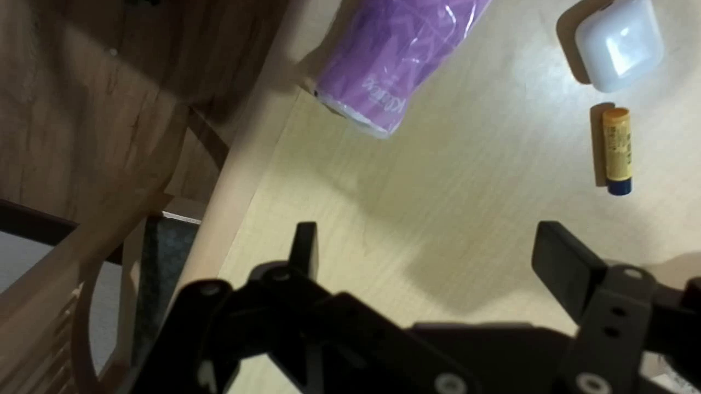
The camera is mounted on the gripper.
### Please tell me the depth of the purple package at (400, 62) as seen from the camera. Report lengths in metres.
0.225 metres

### Tell me the distance from the viewpoint to the spot at (521, 173). Report lengths in metres.
0.305 metres

### I want to know how far the spot at (616, 143) is from the camera. Report lengths in metres.
0.283 metres

### Which is the more distant of the spot at (286, 372) and the spot at (188, 275)?
the spot at (188, 275)

### Looking at this photo, what's the depth of the spot at (638, 277), in metres?
0.114 metres

### How far is the purple package at (400, 62) from the spot at (638, 277), in metres?
0.158 metres

